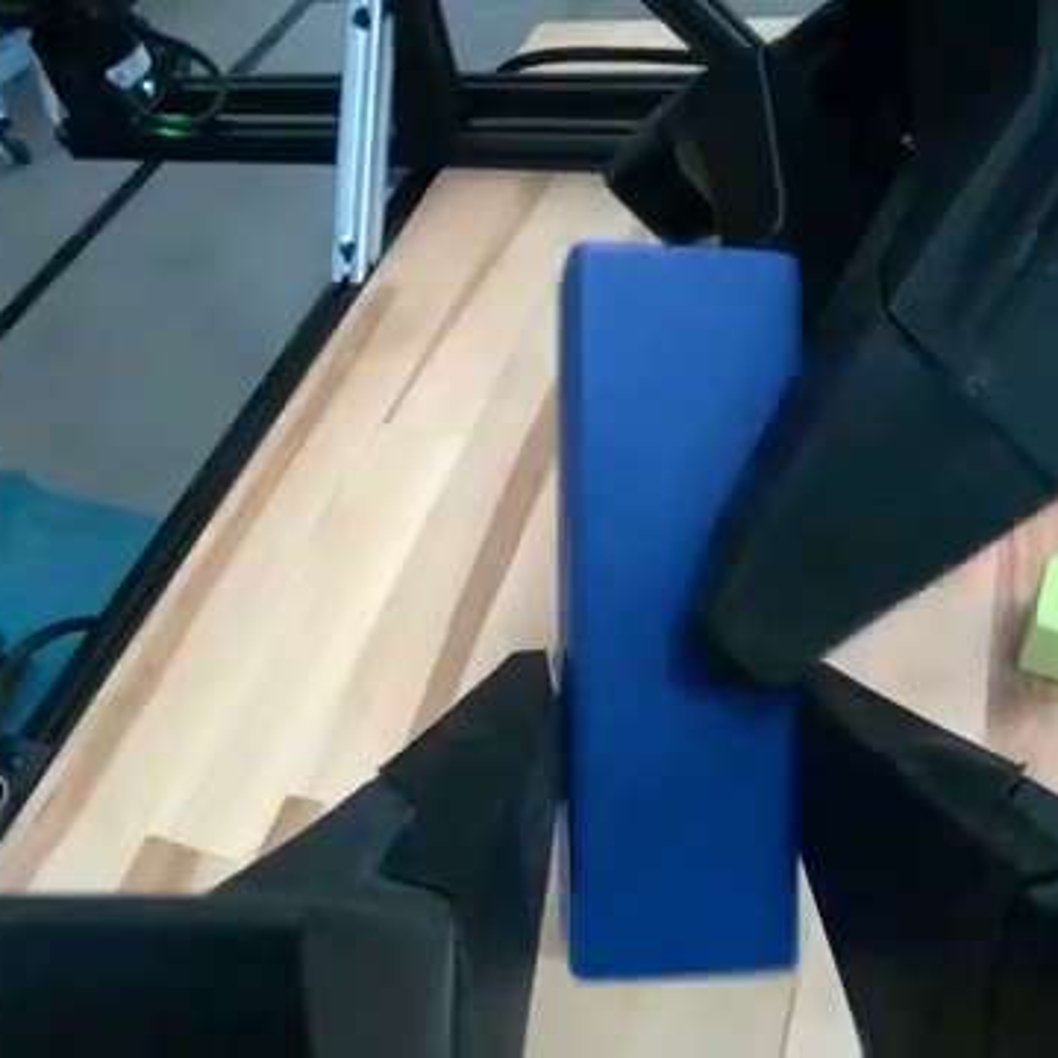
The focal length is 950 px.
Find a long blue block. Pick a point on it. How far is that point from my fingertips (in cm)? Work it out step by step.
Where the fingertips would meet: at (674, 697), depth: about 10.9 cm
Long blue block: at (680, 318), depth: about 9.5 cm
Forward = object depth - fingertip depth = 9.5 - 10.9 = -1.4 cm
Right of the fingertips: about -0.1 cm
Down from the fingertips: about -4.0 cm
Straight-line distance = sqrt(forward^2 + right^2 + down^2) = sqrt((-1.4)^2 + (-0.1)^2 + (-4.0)^2) = 4.2 cm
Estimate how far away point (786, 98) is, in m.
0.125
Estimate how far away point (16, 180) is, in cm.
231.9
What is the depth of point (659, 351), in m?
0.095
